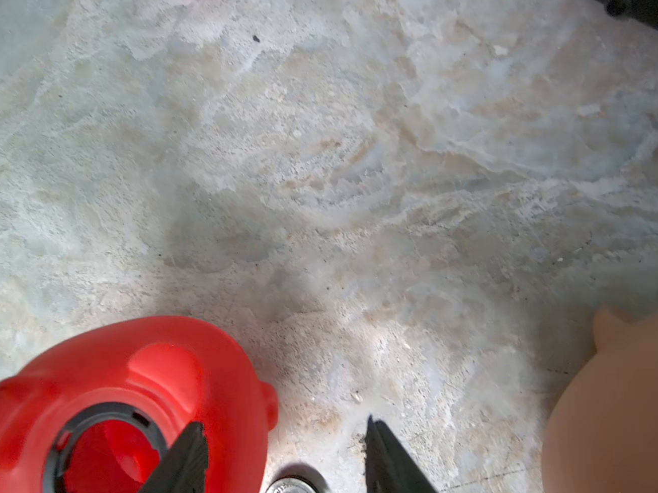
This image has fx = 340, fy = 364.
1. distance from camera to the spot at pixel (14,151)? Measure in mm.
It's roughly 235 millimetres from the lens.
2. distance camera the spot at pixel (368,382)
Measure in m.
Maybe 0.192 metres.
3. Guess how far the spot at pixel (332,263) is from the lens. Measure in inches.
7.9 inches, roughly.
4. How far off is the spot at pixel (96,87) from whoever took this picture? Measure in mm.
235 millimetres from the camera.
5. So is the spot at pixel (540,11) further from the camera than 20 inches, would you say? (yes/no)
No.
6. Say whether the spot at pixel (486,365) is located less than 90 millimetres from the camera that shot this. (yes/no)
No.
